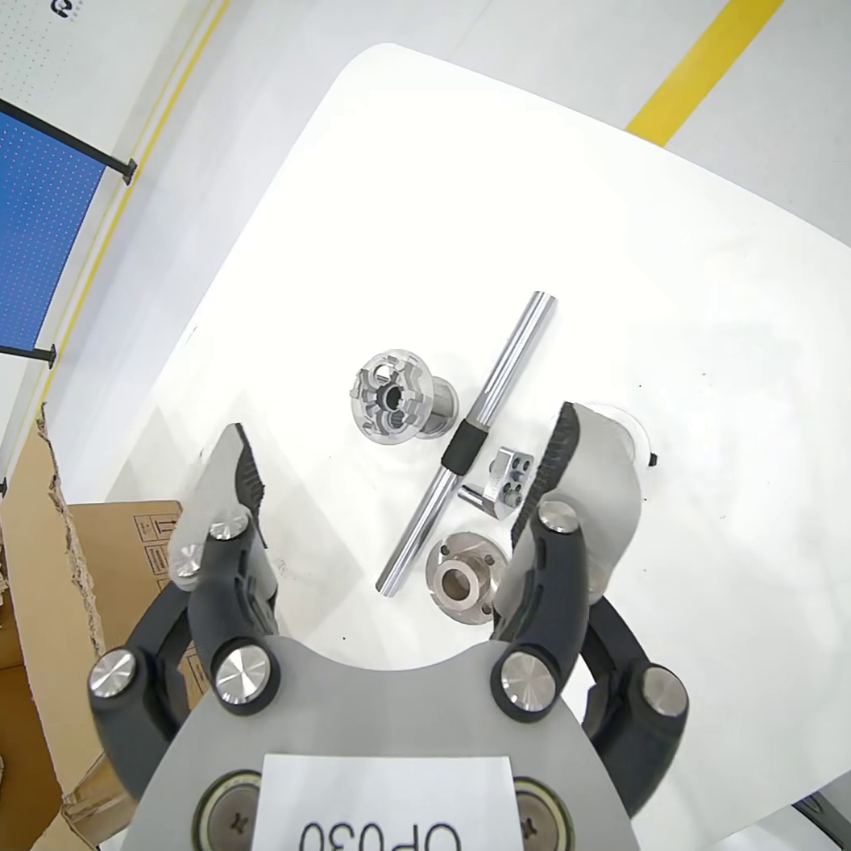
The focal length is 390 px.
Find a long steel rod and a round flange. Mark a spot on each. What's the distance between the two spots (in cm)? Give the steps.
Long steel rod: pixel (523, 338), depth ≈ 23.0 cm
Round flange: pixel (466, 566), depth ≈ 22.7 cm
Offset across the image ≈ 14.1 cm
Depth offset = 23.0 − 22.7 = 0.3 cm
Straight-line distance = √(offset across the image² + depth offset²) = √(14.1² + 0.3²) = 14.1 cm
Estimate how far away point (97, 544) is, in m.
0.340
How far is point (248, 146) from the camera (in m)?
1.637
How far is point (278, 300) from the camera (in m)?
0.382
